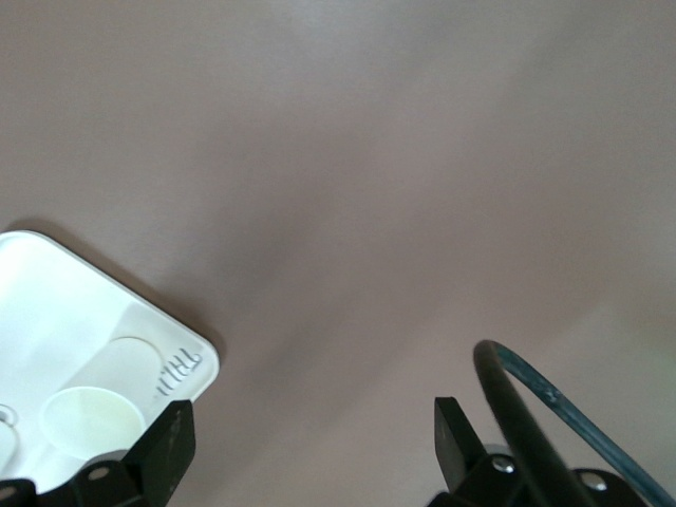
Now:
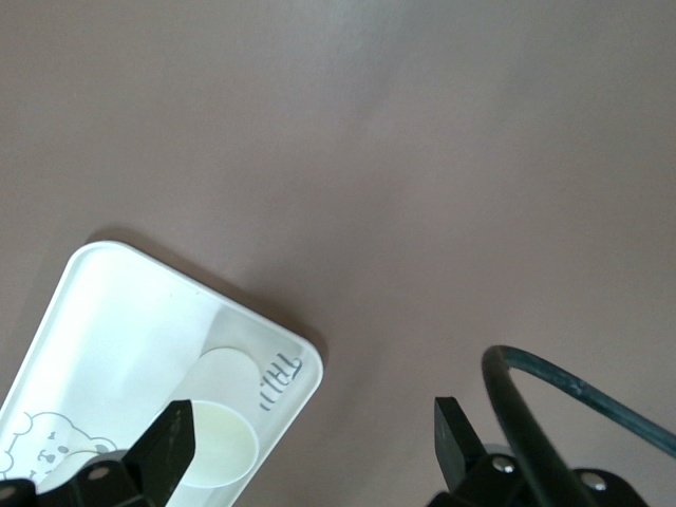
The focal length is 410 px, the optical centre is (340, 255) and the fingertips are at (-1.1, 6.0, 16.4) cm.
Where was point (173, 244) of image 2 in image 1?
[93, 242]
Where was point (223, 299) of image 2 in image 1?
[134, 296]
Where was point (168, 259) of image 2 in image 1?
[86, 254]
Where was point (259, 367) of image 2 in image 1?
[161, 357]
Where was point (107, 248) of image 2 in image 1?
[25, 238]
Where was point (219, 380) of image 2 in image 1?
[122, 365]
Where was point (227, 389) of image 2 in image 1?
[129, 374]
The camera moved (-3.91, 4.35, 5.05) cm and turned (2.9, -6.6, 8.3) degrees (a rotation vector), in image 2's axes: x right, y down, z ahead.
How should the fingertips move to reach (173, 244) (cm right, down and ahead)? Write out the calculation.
Same point in image 1: (93, 242)
Lens distortion: small
With the camera's turn undone = (93, 242) rotated by (-2.9, 6.6, -8.3) degrees = (155, 293)
Disparity in y = 293 - 244 = 49 px
Pixels from centre = 293 - 255 = 38 px
Depth = (focal length × move down - pixels from centre × move ahead) / disparity = (410 × 4.35 - 38 × 5.05) / 49 = (1783.5 - 191.9) / 49 = 1591.6 / 49 = 32.5 cm
Right of the camera = (x - centre x) × depth / focal length = (173 - 340) × 32.5 / 410 = -13.2 cm
Down from the camera = (y - centre y) × depth / focal length = (244 - 255) × 32.5 / 410 = -0.9 cm
From the fingertips = (right, down, depth) - fingertips = (-13.2, -0.9, 32.5) - (-1.1, 6.0, 16.4) = (-12.1, -6.9, 16.1) cm
Is that point where the fingertips would close? no
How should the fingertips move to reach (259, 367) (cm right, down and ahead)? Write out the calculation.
Same point in image 1: (161, 357)
Lens distortion: small
With the camera's turn undone = (161, 357) rotated by (-2.9, 6.6, -8.3) degrees = (230, 396)
Disparity in x = 230 - 259 = -29 px
Pixels from centre = 230 - 340 = -110 px
Depth = (focal length × move right - pixels from centre × move ahead) / disparity = (410 × (-3.91) - (-110) × 5.05) / (-29) = (-1603.1 - (-555.5)) / (-29) = -1047.6 / (-29) = 36.1 cm
Right of the camera = (x - centre x) × depth / focal length = (259 - 340) × 36.1 / 410 = -7.1 cm
Down from the camera = (y - centre y) × depth / focal length = (367 - 255) × 36.1 / 410 = 9.9 cm
From the fingertips = (right, down, depth) - fingertips = (-7.1, 9.9, 36.1) - (-1.1, 6.0, 16.4) = (-6.0, 3.9, 19.7) cm
Is that point where the fingertips would close? no
